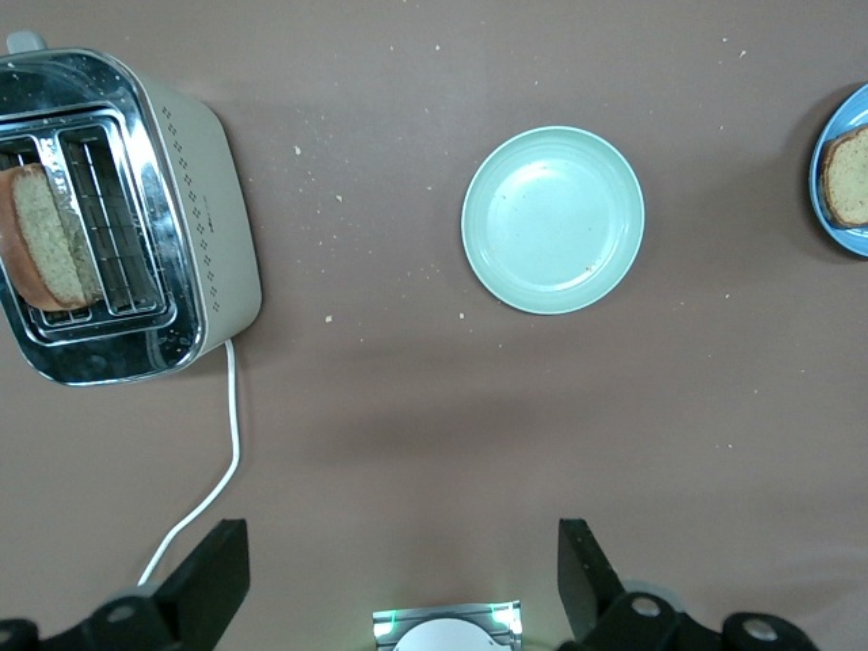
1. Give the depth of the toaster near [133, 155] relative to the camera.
38.3 centimeters
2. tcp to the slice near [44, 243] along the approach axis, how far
21.0 centimeters
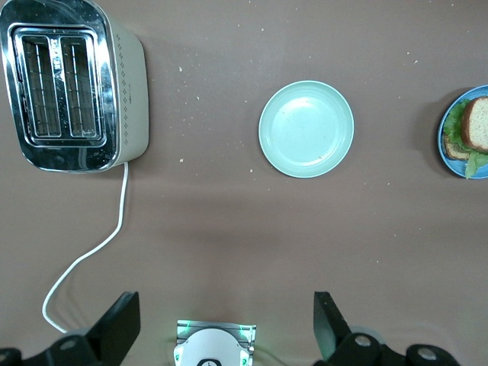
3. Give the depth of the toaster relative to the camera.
43.7 centimeters
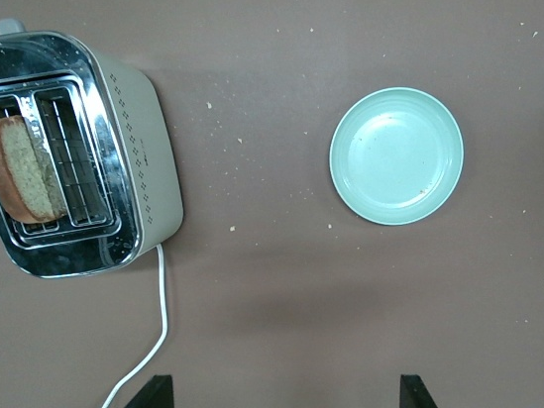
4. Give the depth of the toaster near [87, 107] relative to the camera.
38.2 centimeters
